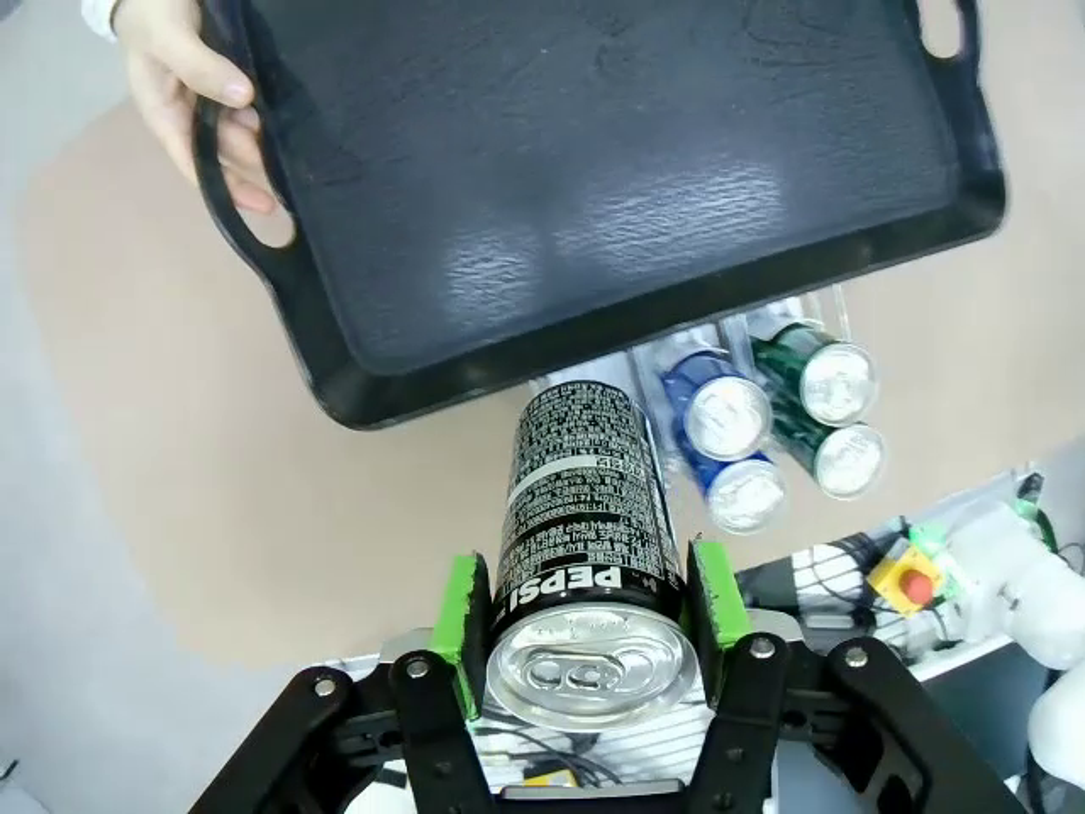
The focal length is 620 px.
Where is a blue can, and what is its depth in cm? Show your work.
Pixel: (724, 414)
Edges: (682, 422), (756, 385)
Size in pixels = sqrt((756 - 682)**2 + (422 - 385)**2) = 83 px
Real size ~ 5.0 cm
Distance = focal length * real size / size in pixels = 620 * 5.0 / 83 = 37.3 cm
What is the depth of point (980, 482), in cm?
51.5
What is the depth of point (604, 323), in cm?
30.2
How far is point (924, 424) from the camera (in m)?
0.50
